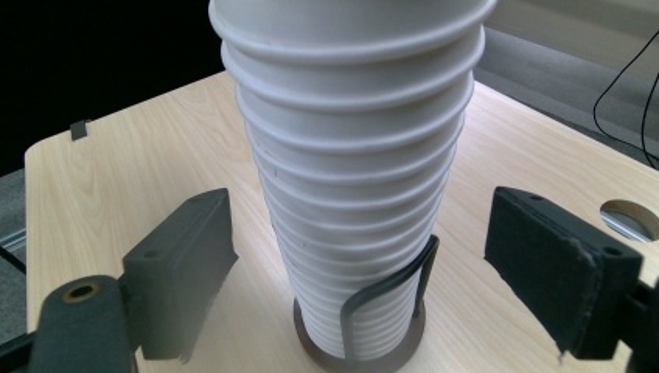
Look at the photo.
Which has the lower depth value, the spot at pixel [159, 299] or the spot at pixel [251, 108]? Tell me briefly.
Going with the spot at pixel [159, 299].

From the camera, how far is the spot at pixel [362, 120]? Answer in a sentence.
It's roughly 0.096 m from the lens.

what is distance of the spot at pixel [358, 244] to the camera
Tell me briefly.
Somewhere near 0.140 m.

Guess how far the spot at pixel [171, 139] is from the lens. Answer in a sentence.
Its depth is about 0.469 m.

